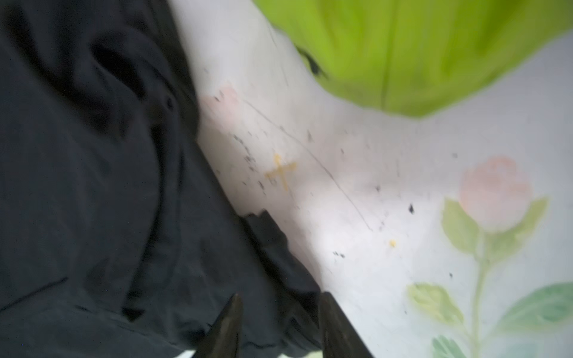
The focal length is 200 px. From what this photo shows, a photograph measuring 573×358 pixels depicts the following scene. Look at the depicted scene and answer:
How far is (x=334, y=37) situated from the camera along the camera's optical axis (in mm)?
58

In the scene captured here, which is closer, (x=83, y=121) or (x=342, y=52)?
(x=342, y=52)

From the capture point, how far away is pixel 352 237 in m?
0.15

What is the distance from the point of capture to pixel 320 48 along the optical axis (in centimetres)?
6.2

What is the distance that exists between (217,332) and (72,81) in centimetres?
20.0

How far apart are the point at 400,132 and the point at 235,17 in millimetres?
140

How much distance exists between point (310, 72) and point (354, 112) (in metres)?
0.04

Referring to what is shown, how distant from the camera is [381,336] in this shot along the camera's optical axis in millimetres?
154

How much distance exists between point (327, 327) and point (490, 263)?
5.43 inches

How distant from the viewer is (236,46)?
0.486ft

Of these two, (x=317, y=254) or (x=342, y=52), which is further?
(x=317, y=254)

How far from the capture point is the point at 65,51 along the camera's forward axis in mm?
149

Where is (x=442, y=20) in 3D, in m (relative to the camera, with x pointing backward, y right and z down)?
(-0.049, 0.039, -0.038)

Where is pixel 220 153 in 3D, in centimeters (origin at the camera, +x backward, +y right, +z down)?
(-16.0, -4.8, -2.6)

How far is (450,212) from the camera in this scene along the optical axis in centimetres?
13.6

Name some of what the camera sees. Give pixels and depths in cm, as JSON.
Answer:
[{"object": "lime-green shorts", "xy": [403, 52], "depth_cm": 5.3}]

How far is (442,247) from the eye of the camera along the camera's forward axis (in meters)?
0.14
